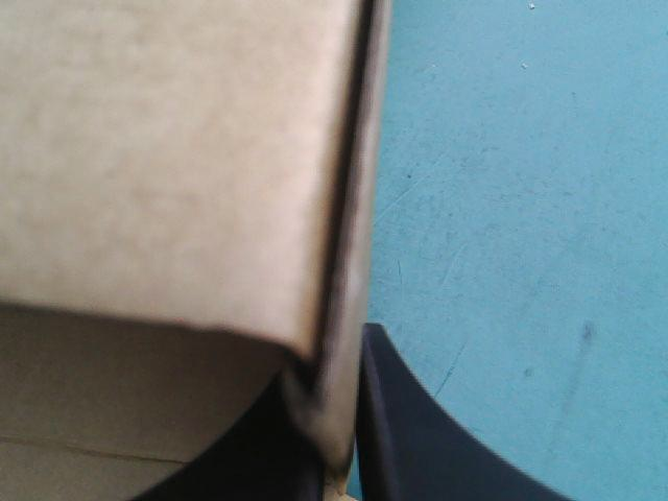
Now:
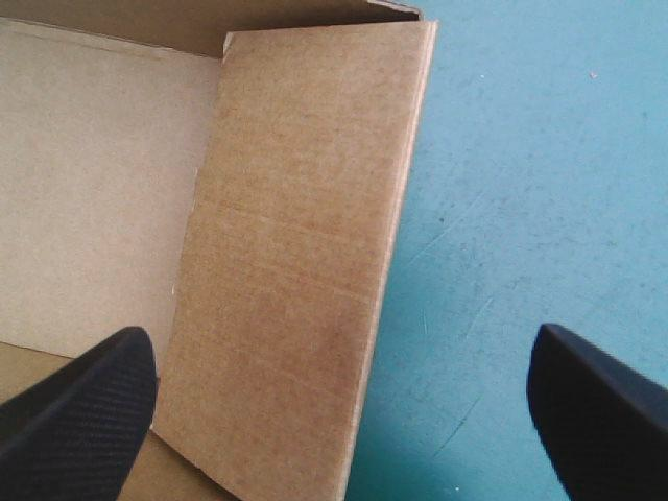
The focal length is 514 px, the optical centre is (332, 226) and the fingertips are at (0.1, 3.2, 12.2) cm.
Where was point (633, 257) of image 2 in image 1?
[589, 204]
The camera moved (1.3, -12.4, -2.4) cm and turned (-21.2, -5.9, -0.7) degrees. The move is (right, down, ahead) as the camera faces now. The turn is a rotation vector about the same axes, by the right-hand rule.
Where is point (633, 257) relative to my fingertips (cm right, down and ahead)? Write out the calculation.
Same point in image 1: (589, 204)
Lens distortion: small
Corrected for the turn = (589, 204) rotated by (21.2, 5.9, 0.7) degrees = (689, -3)
Shift in y = -3 − 257 = -260 px
Pixels from centre = -3 − 226 = -229 px
Depth = (focal length × move down − pixels from centre × move ahead) ÷ shift = (514 × (-12.4) − (-229) × (-2.4)) ÷ (-260) = (-6373.6 − 549.6) ÷ (-260) = -6923.2 ÷ (-260) = 26.6 cm
Right of the camera ≈ 15.3 cm
Down from the camera ≈ 1.6 cm
Offset = (right, down, depth) − fingertips = (15.3, 1.6, 26.6) − (0.1, 3.2, 12.2) = (15.2, -1.6, 14.4) cm
Between the fingers? no
